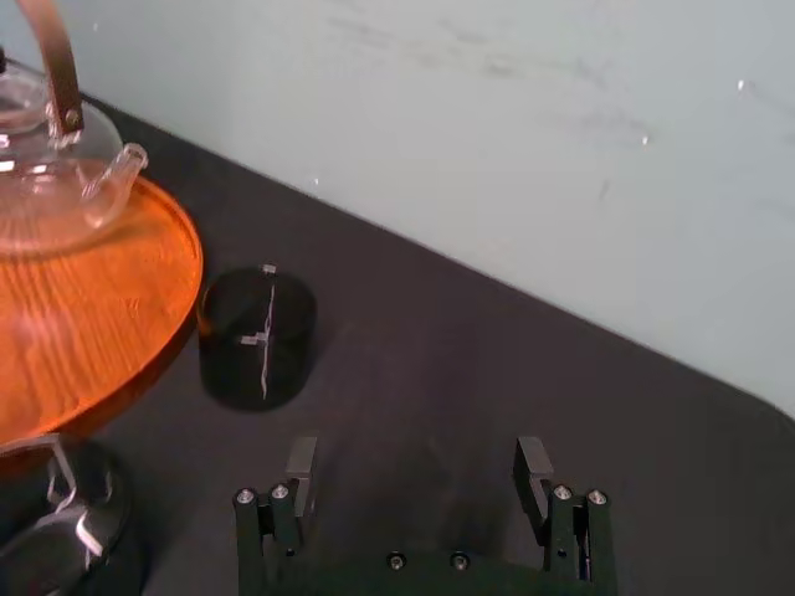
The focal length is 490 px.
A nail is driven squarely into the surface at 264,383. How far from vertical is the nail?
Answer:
roughly 88 deg
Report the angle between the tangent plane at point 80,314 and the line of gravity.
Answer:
roughly 89 deg
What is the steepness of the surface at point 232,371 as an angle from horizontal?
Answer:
roughly 89 deg
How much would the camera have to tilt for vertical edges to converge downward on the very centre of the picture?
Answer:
roughly 53 deg
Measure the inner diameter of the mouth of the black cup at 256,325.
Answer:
roughly 6.1 cm
